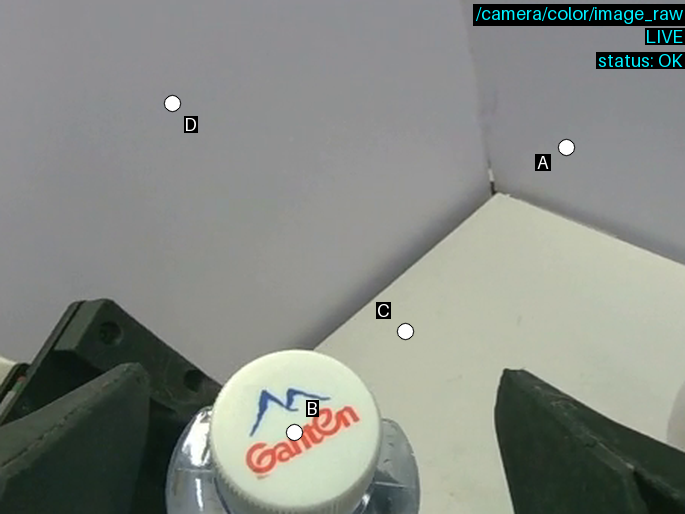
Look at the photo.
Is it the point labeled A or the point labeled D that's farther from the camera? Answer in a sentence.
The more distant is the point labeled A.

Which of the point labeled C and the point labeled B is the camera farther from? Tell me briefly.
Farther: the point labeled C

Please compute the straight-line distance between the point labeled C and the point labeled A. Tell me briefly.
Just about 32.6 cm.

